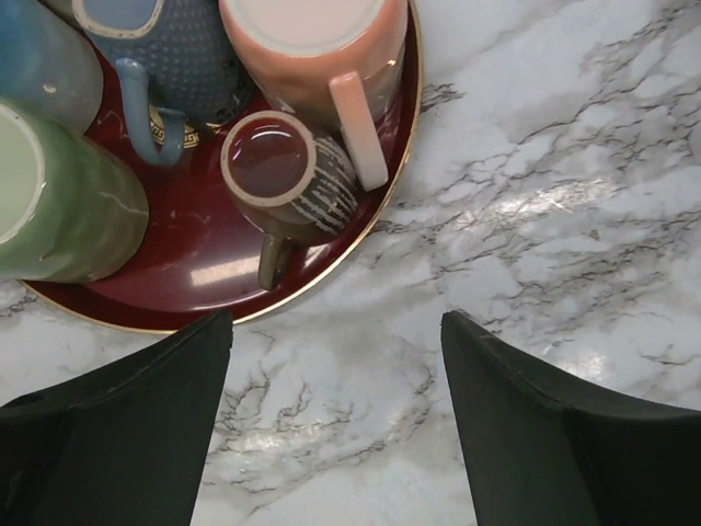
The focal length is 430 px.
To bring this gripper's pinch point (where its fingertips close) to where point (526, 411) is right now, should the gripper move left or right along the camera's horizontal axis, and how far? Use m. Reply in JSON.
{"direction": "right", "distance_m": 0.037}

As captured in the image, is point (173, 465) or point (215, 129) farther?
point (215, 129)

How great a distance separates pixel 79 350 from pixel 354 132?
0.232m

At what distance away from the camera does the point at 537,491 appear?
0.239ft

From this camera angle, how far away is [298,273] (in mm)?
260

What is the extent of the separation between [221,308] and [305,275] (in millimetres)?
59

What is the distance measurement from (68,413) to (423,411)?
22.8 centimetres

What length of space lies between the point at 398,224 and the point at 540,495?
20.6 centimetres

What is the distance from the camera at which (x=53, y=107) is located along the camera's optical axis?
0.240 metres

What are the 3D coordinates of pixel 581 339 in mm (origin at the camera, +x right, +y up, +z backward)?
(138, -43, -259)

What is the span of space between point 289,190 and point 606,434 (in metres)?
0.151

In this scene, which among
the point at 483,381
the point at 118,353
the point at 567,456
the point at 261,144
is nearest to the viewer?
the point at 567,456

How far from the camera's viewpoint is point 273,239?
8.70 inches

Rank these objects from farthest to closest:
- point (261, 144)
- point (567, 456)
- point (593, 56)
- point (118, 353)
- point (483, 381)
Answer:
point (118, 353), point (593, 56), point (261, 144), point (483, 381), point (567, 456)

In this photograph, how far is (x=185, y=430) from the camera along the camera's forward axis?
110mm

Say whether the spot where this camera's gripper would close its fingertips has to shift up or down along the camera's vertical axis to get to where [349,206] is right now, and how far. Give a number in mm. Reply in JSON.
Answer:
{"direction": "up", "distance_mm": 53}

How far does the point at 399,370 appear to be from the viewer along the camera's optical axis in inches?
10.51

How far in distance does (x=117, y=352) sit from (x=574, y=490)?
0.288 meters

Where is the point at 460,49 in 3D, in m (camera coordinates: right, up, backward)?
(0.067, 0.136, -0.265)

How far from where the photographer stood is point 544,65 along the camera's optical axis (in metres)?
0.261

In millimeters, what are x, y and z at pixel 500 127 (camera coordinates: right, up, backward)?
(90, 87, -263)

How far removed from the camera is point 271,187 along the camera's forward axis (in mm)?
182

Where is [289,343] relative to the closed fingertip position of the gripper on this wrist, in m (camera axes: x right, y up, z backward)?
(-0.034, -0.029, -0.123)

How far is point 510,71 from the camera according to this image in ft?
0.861

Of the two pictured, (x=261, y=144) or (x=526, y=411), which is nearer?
(x=526, y=411)

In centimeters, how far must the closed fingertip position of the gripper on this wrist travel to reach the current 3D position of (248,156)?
8.4

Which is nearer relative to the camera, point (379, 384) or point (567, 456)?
point (567, 456)
